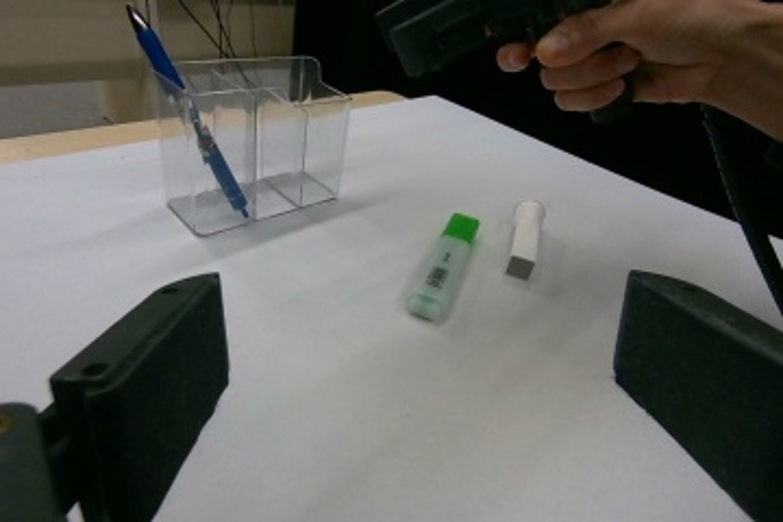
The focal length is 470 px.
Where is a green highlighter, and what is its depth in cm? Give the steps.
Pixel: (438, 281)
Edges: (428, 261), (463, 272)
Span in pixels = √((463 − 428)² + (272 − 261)²) = 37 px
True span ≈ 2.5 cm
Distance from the camera = focal length × true span / span in pixels = 470 × 2.5 / 37 = 31.8 cm
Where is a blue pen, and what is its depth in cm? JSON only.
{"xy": [148, 42], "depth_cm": 28.8}
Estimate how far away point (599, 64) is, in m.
0.249
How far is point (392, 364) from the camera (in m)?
0.262
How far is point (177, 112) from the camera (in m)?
0.289
